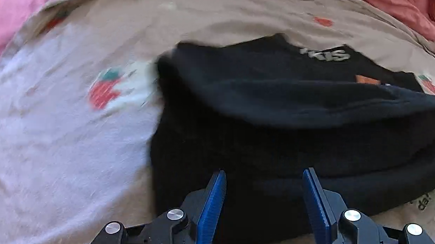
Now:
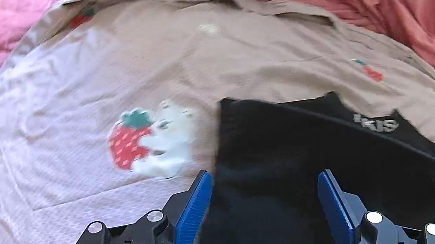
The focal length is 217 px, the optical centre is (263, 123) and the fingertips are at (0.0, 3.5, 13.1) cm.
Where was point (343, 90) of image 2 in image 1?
[290, 33]
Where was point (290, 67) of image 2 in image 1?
[239, 21]
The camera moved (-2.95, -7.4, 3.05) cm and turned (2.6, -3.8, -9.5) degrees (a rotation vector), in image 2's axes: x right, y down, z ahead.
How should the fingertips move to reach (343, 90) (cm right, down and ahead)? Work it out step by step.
In image 1: (290, 33)
Lens distortion: too large to triangulate
Depth: about 31.1 cm
Right of the camera: about 12.1 cm
Down from the camera: about -4.9 cm
Offset = (right, down, depth) - fingertips = (12.1, -4.9, 31.1) - (0.0, 3.5, 13.1) = (12.1, -8.4, 18.0) cm
Is that point where the fingertips would close? no
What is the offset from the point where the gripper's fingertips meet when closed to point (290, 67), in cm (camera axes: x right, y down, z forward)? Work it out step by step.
In image 1: (239, 21)
Lens distortion: too large to triangulate
Depth: about 29.8 cm
Right of the camera: about 3.9 cm
Down from the camera: about -7.8 cm
Offset = (right, down, depth) - fingertips = (3.9, -7.8, 29.8) - (0.0, 3.5, 13.1) = (3.9, -11.3, 16.7) cm
Is that point where the fingertips would close? no
